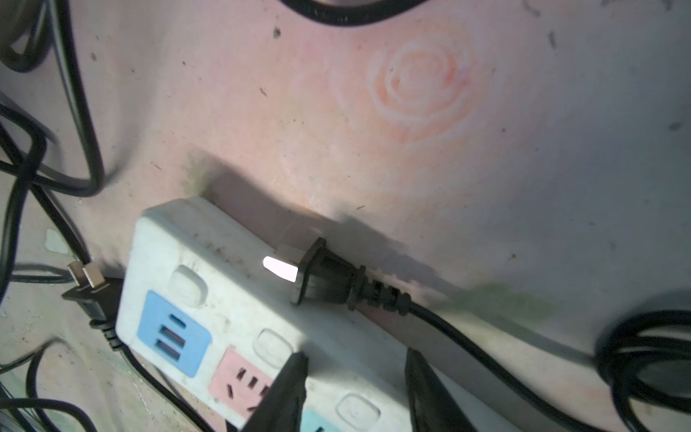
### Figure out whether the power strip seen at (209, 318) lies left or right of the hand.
Left

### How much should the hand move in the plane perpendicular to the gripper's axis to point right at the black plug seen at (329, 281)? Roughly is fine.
1 cm to the left / 3 cm up

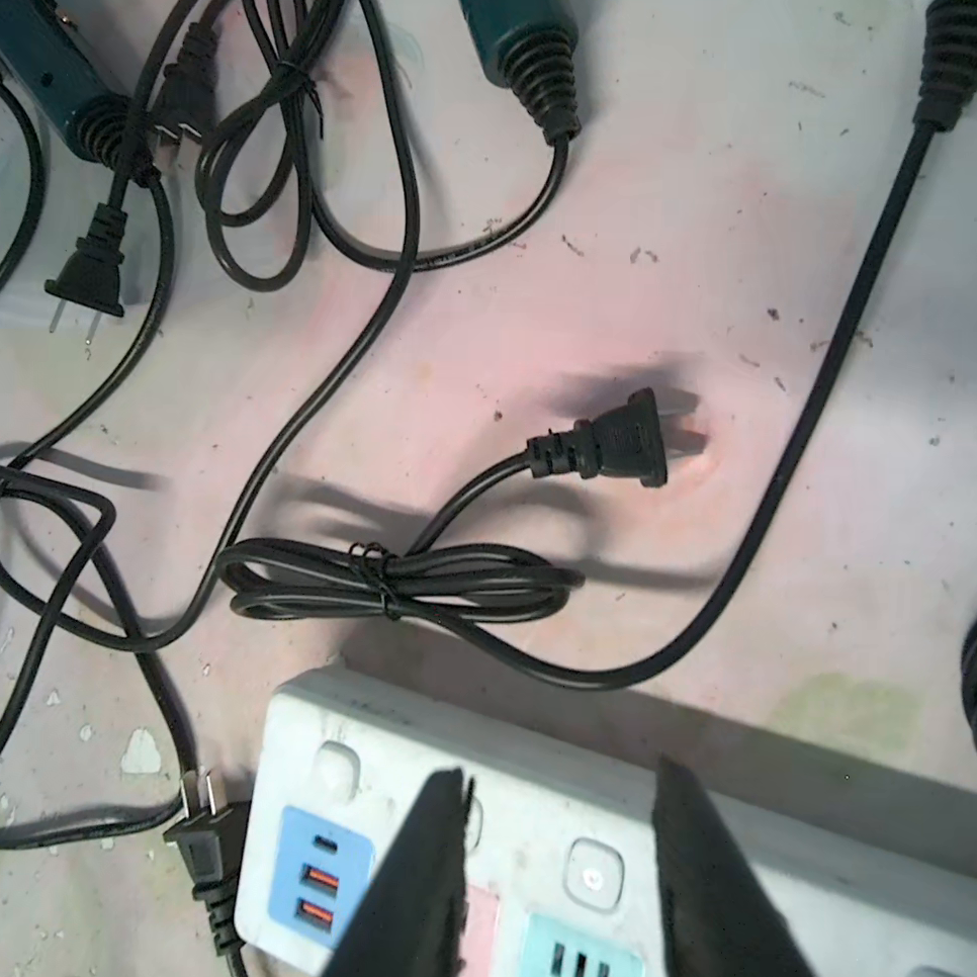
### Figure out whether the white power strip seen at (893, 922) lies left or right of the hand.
Right

